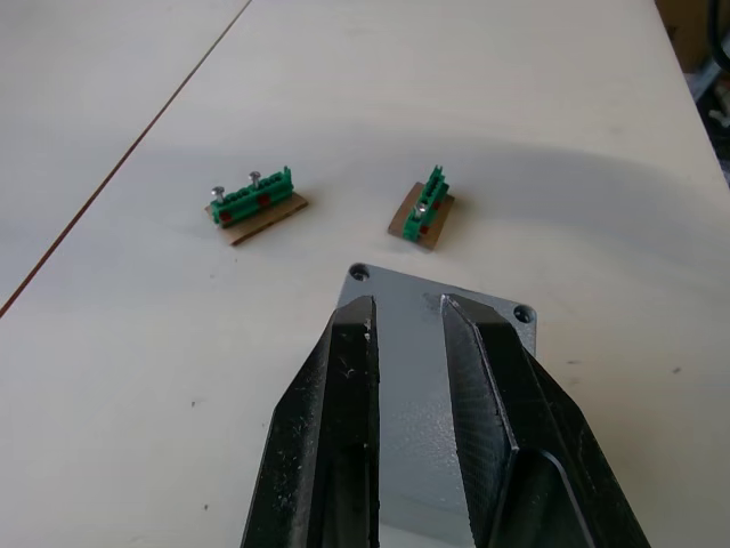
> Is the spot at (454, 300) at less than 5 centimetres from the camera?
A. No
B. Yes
A. No
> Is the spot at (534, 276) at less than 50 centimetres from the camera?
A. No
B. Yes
B. Yes
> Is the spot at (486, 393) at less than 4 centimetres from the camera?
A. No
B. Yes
A. No
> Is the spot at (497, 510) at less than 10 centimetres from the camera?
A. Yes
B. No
A. Yes
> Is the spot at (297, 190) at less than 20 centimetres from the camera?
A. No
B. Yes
A. No
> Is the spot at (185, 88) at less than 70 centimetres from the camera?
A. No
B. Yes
B. Yes
